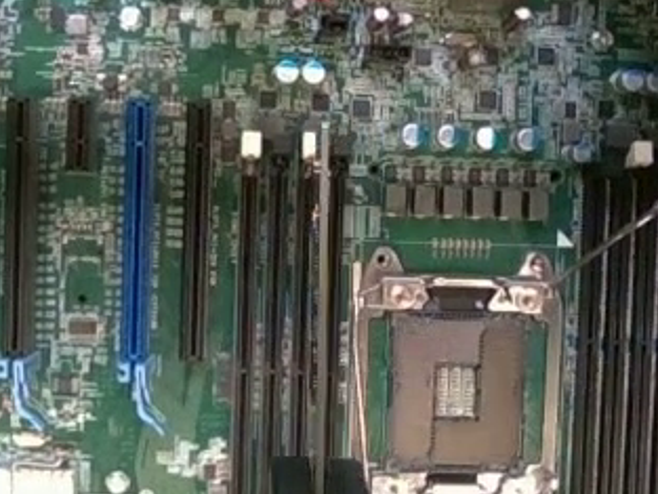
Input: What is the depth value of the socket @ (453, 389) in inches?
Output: Close to 12.1in.
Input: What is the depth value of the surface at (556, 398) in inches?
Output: Close to 12.3in.
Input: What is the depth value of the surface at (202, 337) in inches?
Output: Close to 11.4in.
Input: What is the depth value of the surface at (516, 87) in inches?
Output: Close to 12.0in.
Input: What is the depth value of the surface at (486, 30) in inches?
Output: Close to 11.9in.
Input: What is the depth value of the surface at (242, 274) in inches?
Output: Close to 11.5in.
